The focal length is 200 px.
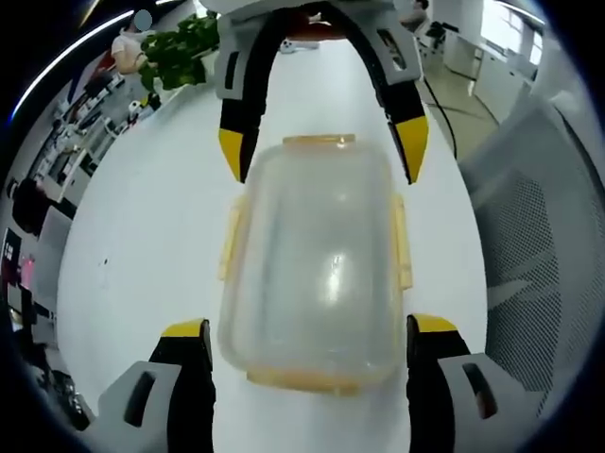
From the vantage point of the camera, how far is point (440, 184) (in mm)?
203

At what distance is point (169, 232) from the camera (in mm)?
231

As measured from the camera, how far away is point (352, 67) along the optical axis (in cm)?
36.8

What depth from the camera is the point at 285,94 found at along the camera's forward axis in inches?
13.05

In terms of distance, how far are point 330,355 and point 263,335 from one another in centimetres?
6.2

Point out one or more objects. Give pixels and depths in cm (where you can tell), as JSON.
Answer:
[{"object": "white table", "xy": [143, 245], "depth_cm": 23.0}, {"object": "black cable", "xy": [438, 104]}, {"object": "clear plastic container", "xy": [317, 264]}, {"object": "green plant", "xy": [180, 47]}, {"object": "grey mesh chair", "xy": [538, 236]}]

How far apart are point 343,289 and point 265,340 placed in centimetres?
8.5

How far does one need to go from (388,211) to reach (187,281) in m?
0.234

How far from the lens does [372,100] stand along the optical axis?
290 mm

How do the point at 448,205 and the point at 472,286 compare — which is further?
the point at 448,205

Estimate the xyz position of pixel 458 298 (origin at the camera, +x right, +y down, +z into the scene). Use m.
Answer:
(0.150, 0.070, 0.148)

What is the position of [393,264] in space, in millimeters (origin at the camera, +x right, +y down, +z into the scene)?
(79, 34, 171)

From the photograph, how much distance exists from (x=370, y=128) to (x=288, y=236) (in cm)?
19.5

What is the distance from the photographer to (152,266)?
21.2cm

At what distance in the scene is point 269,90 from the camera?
0.353 metres

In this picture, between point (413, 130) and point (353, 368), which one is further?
point (353, 368)

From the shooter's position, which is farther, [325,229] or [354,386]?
[325,229]

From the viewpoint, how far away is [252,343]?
0.158 m
